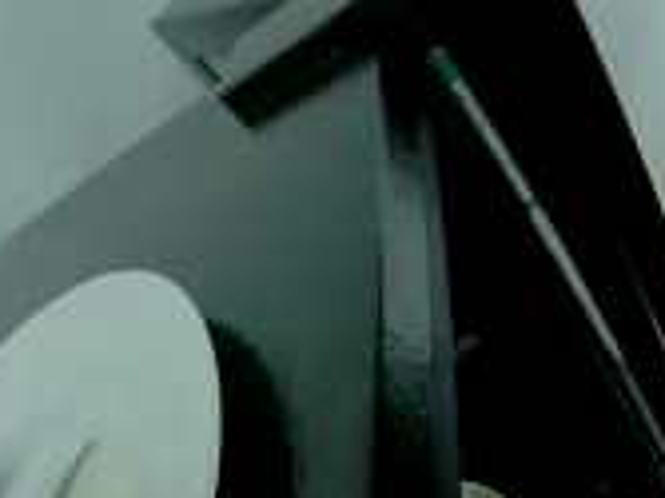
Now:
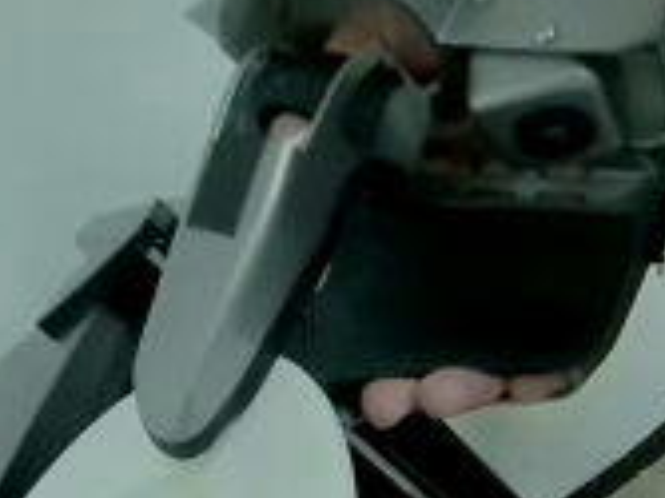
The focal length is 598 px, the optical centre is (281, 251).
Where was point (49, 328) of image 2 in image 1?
[241, 104]
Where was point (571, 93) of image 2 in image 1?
moved
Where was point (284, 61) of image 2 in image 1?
moved
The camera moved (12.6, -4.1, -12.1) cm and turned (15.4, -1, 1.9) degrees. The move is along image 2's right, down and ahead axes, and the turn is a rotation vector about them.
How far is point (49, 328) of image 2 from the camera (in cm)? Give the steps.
In image 1: (241, 104)
Lens distortion: too large to triangulate
Depth by eye ≈ 33.7 cm
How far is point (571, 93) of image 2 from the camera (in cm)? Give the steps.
In image 1: it moved, so can't triangulate
Depth by eye ≈ 11.6 cm
